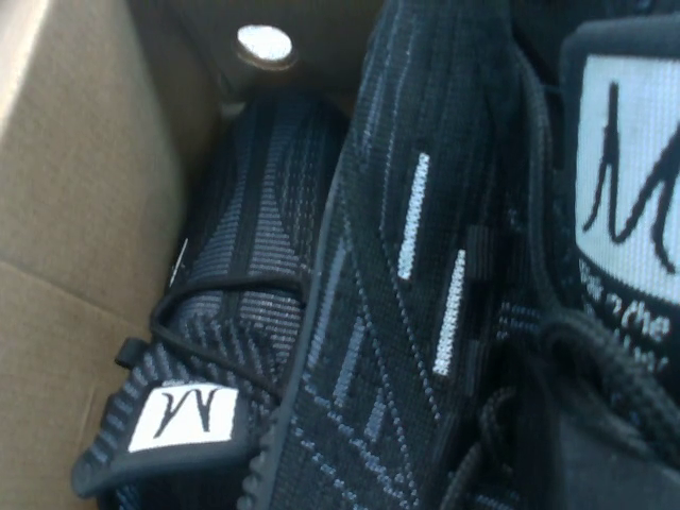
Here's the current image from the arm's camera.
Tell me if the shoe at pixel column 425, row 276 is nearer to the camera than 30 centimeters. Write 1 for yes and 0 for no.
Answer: 1
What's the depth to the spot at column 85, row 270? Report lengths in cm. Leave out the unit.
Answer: 23.8
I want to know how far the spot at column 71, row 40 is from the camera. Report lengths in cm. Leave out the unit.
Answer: 22.4
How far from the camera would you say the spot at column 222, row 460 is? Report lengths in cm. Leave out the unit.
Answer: 18.0
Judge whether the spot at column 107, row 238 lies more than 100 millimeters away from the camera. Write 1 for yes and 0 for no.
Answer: 1
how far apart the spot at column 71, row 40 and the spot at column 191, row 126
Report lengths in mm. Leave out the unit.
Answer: 84
